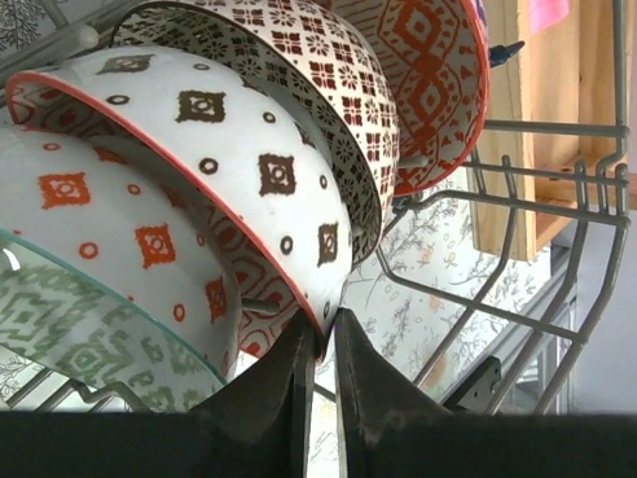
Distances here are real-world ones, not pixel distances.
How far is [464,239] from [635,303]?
32.7 centimetres

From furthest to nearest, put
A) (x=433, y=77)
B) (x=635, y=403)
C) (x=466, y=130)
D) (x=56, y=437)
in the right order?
(x=635, y=403) → (x=433, y=77) → (x=466, y=130) → (x=56, y=437)

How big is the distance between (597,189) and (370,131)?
162mm

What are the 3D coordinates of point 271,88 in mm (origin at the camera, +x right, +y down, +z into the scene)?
(-13, -41, 140)

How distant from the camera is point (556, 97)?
508 mm

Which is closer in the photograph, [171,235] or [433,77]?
[171,235]

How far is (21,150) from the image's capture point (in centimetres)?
11.0

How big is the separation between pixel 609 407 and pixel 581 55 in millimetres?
502

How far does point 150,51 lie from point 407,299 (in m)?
0.319

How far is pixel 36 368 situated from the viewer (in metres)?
0.225

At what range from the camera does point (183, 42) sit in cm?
18.5

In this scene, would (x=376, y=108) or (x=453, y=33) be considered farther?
(x=453, y=33)

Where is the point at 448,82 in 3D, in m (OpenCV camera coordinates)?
(0.055, -0.066, 0.209)

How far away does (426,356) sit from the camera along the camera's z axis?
1.468 ft

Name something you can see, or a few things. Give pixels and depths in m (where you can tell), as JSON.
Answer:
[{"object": "diamond-dotted bowl", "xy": [215, 163], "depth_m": 0.107}, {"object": "dish rack", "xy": [539, 308]}]

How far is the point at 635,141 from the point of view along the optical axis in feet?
1.776

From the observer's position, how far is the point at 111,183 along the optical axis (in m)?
0.111

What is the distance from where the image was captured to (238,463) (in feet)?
0.138
